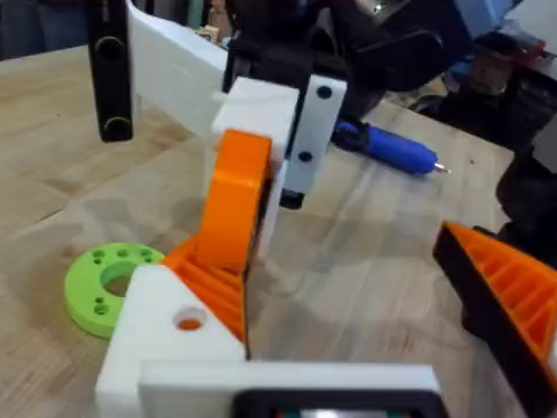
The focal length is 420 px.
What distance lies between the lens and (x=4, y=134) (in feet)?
1.523

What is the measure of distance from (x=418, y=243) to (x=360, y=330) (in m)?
0.185

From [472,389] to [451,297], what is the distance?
10.9 centimetres

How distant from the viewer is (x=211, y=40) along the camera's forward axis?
92.3 cm

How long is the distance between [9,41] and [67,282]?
124.9cm

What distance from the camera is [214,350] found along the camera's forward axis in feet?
0.324

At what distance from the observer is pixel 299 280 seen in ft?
1.356

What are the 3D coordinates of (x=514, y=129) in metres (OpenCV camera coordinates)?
(0.964, -0.326, 1.828)

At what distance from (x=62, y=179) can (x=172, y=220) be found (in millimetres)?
126

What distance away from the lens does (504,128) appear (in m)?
1.848

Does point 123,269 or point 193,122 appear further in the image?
point 123,269

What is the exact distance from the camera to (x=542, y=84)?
1.724 meters

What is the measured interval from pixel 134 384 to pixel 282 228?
15.18 inches

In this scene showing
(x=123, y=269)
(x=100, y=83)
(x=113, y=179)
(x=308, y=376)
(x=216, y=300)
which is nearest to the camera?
(x=308, y=376)

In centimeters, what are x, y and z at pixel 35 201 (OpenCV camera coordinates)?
(-23.5, -0.7, 39.1)

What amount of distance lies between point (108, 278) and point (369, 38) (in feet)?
0.863

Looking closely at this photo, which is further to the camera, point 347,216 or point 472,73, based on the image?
point 472,73

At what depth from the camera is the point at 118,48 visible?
285mm

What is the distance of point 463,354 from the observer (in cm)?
40.2

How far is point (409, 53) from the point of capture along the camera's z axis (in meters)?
0.283

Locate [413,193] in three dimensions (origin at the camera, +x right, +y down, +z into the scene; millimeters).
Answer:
(194, -23, 632)

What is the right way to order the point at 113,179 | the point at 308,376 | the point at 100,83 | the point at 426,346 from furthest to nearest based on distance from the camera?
the point at 113,179 → the point at 426,346 → the point at 100,83 → the point at 308,376

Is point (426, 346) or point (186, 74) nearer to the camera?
point (186, 74)
